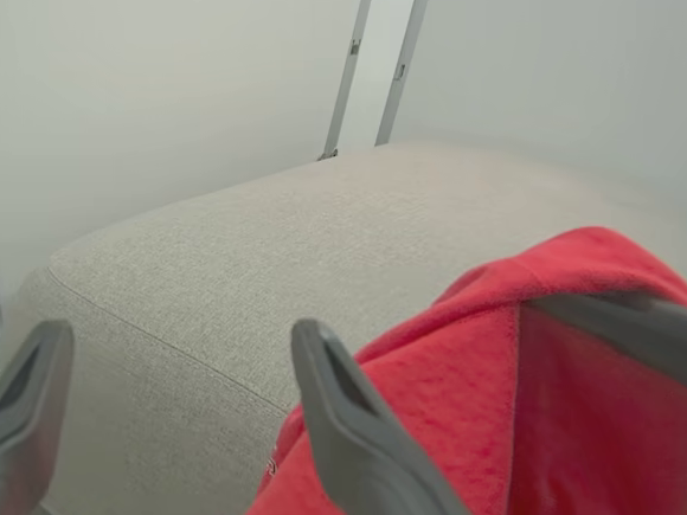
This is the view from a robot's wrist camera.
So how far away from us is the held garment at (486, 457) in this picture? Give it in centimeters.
About 15.7 cm
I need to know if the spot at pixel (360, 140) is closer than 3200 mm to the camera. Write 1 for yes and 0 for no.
1
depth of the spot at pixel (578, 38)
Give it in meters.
About 1.329 m
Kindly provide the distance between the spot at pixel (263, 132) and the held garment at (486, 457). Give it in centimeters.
About 119.0 cm
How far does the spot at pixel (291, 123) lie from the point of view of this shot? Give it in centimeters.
About 139.4 cm
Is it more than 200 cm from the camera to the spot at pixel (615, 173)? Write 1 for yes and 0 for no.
0
